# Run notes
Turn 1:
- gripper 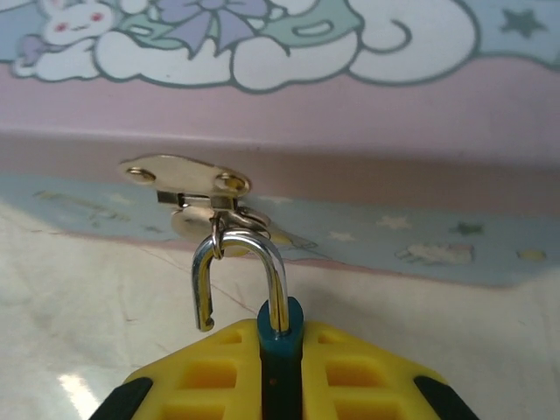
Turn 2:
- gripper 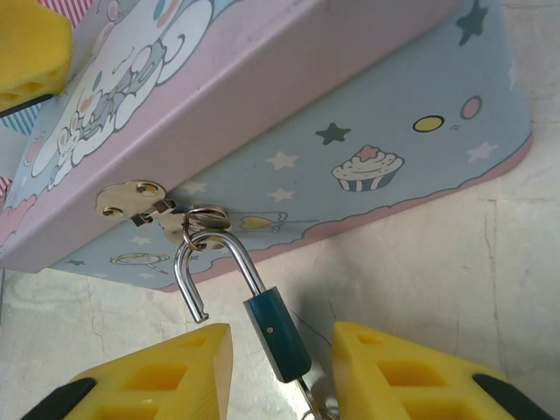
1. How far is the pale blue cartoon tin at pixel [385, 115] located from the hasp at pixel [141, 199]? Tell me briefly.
Estimated: 6.2 centimetres.
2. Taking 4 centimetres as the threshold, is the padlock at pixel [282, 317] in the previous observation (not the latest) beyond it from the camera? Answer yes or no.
yes
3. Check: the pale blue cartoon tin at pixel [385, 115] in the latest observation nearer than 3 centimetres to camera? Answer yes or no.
no
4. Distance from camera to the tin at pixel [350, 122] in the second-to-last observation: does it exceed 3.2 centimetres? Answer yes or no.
yes
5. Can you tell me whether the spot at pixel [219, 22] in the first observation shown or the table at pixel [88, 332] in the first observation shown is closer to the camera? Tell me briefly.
The spot at pixel [219, 22] in the first observation shown is in front.
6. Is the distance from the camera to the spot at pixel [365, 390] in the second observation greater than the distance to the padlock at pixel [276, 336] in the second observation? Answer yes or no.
no
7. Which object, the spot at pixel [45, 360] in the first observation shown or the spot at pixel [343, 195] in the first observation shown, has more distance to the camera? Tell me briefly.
the spot at pixel [45, 360] in the first observation shown
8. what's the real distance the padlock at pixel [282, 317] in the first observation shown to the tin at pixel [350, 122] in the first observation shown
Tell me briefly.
Approximately 4.6 centimetres.
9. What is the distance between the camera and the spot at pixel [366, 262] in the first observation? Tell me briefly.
It's about 10.0 centimetres away.
